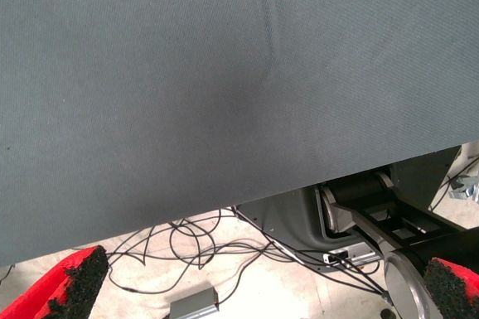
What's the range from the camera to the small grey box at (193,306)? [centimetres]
Around 126.3cm.
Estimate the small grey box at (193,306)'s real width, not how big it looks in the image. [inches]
Best guess: 3.7in.
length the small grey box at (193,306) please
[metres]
I'd say 0.209m.
